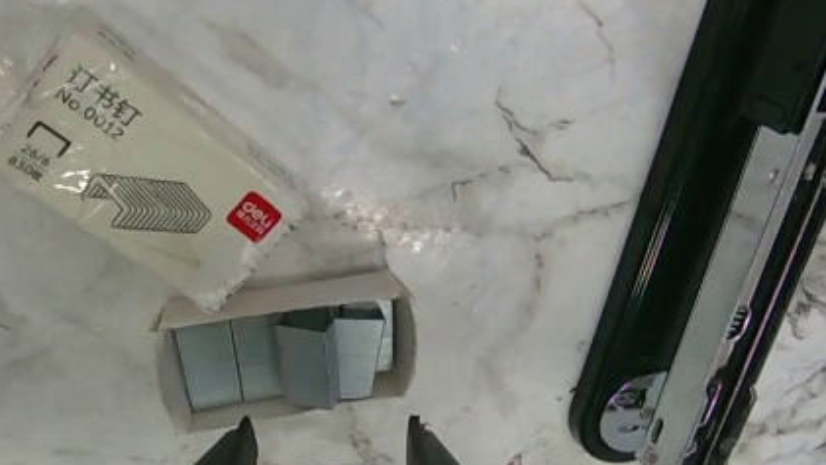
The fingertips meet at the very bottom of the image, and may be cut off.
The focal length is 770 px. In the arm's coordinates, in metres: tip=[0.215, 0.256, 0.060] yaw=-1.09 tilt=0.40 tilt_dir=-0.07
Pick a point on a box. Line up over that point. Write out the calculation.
Box: pixel (377, 285)
Going straight down, the gripper lands at: (304, 362)
Offset right in the image ≈ 0.019 m
Offset up in the image ≈ 0.015 m
Image right, in the arm's axes = (cos(yaw), sin(yaw)) = (cos(-1.09), sin(-1.09)) = (0.462, -0.887)
Image up, in the arm's axes = (-sin(yaw), cos(yaw)) = (0.887, 0.462)
Move = offset right × image right + offset up × image up = 0.019 × (0.462, -0.887) + 0.015 × (0.887, 0.462) = (0.022, -0.010) m
Goal = tip + move = (0.215, 0.256) + (0.022, -0.010) = (0.237, 0.246) m
Distance to move = √(0.022² + (-0.010)²) = 0.024 m
Lined up before moving (within 0.02 m)? 0.024 ≥ 0.02, so no
